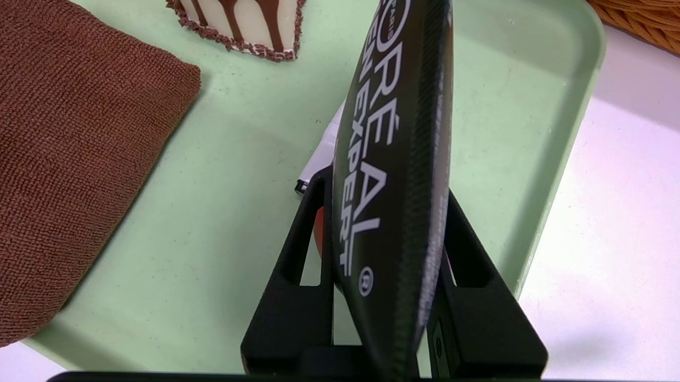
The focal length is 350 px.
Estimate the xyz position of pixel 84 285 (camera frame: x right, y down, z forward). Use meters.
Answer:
(-0.117, 0.044, 0.158)

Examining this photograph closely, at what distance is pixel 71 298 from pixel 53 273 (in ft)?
0.10

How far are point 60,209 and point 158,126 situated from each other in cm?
5.0

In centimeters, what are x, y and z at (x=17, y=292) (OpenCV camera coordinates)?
(-11.7, 3.7, 12.5)

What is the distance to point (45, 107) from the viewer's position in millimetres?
123

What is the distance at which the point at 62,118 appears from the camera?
0.13 m

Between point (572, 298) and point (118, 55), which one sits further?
point (572, 298)

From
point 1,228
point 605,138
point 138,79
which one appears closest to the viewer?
point 1,228

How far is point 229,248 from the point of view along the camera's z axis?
0.16 m

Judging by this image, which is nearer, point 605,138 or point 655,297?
point 655,297

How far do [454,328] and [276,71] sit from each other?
160mm

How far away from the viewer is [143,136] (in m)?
0.15

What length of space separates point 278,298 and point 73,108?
0.11 metres

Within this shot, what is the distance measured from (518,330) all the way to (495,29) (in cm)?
18.0

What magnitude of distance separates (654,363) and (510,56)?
0.16 metres

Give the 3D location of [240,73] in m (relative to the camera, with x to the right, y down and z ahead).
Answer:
(-0.054, -0.063, 0.188)

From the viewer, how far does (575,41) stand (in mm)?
191

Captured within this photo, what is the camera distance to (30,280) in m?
0.13

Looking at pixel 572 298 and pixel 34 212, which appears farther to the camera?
pixel 572 298

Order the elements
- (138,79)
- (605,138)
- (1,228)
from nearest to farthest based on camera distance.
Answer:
1. (1,228)
2. (138,79)
3. (605,138)

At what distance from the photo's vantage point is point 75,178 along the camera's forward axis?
132 mm

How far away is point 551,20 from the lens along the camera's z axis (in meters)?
0.20

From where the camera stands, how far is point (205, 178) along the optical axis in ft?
0.56
